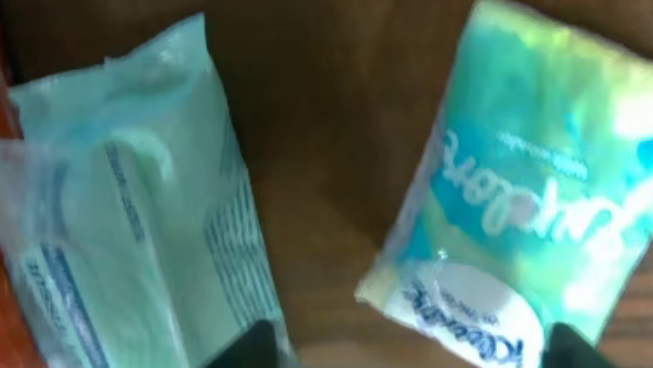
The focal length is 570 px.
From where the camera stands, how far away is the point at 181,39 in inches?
4.90

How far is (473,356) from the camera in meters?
0.118

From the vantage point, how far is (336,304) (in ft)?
0.553

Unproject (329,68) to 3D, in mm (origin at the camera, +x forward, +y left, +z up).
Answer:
(151, -1, 31)

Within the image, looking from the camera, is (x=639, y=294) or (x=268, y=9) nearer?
(x=639, y=294)

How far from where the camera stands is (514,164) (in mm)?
105

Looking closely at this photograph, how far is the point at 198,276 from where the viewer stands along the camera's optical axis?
0.470ft

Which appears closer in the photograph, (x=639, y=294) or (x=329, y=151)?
(x=639, y=294)

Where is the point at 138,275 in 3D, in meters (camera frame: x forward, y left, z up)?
(0.132, 0.041, -0.020)

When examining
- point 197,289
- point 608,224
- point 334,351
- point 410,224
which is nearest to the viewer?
point 608,224

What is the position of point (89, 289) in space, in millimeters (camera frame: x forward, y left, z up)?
(132, 50, -22)

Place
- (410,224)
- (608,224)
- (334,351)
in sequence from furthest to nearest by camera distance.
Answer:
(334,351)
(410,224)
(608,224)

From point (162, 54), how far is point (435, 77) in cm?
6.4

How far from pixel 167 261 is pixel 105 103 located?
40 millimetres

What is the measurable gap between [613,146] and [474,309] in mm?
43

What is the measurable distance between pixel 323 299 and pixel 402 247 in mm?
53

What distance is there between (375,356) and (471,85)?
93 millimetres

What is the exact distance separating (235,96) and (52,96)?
0.046 m

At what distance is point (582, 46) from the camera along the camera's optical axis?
0.318ft

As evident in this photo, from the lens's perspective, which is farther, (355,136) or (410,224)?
(355,136)

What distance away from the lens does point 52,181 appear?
12.8cm

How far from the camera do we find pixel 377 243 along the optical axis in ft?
0.518

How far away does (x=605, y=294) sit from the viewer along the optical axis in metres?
0.108
